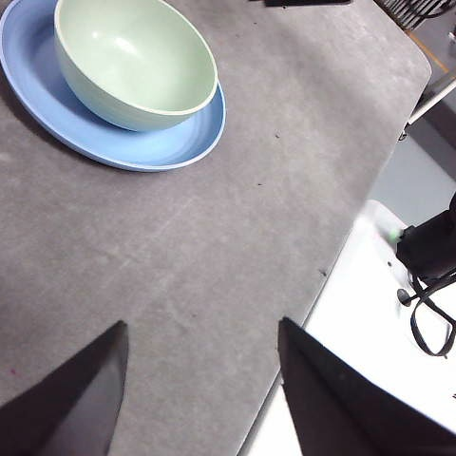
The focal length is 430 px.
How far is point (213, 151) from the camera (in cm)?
41.8
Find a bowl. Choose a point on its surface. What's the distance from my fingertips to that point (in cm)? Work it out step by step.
Where the fingertips would meet: at (208, 332), depth ≈ 12.3 cm
Bowl: at (135, 61), depth ≈ 40.9 cm
Forward = object depth - fingertip depth = 40.9 - 12.3 = 28.6 cm
Right of the fingertips ≈ -6.7 cm
Down from the fingertips ≈ -18.8 cm
Straight-line distance = √(forward² + right² + down²) = √(28.6² + (-6.7)² + (-18.8)²) = 34.9 cm
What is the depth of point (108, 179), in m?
0.345
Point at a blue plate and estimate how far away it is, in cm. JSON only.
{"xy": [25, 32], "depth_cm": 35.3}
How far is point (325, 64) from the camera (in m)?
0.606
